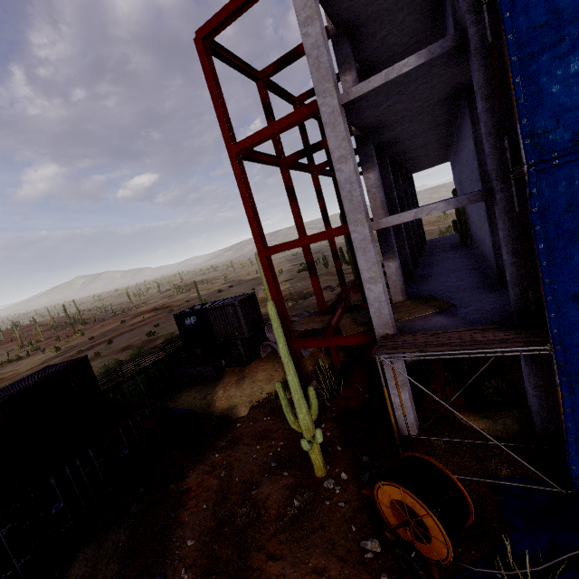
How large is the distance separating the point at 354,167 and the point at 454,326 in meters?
6.07

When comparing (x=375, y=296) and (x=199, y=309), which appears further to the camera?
(x=199, y=309)

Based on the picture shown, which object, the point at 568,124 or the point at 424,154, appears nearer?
the point at 568,124

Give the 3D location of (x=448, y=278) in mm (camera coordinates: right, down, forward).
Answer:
(8432, -601, 15375)

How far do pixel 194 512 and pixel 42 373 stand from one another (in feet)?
34.6

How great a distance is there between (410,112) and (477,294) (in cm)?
780

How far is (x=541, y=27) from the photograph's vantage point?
17.4ft

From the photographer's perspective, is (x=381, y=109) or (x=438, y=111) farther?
(x=438, y=111)

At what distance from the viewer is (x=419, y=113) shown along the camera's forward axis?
1202cm

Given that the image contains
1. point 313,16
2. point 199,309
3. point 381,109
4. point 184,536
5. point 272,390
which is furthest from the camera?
point 199,309

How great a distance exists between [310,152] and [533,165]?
951cm

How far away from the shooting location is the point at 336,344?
1109cm

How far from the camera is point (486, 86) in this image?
7148 mm

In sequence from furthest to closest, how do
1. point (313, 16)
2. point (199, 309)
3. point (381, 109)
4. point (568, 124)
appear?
point (199, 309), point (381, 109), point (313, 16), point (568, 124)

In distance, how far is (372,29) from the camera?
12.3 meters

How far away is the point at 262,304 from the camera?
5912 cm

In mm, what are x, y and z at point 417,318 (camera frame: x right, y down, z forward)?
(4874, 1120, 11023)

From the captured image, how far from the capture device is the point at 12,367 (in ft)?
209

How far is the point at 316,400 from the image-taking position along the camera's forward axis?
1005 centimetres

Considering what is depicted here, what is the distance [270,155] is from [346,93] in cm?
519

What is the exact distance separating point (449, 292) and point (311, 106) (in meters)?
9.58

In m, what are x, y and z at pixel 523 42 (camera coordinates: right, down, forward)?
(4.40, -4.65, 5.44)

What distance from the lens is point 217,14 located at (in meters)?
9.79
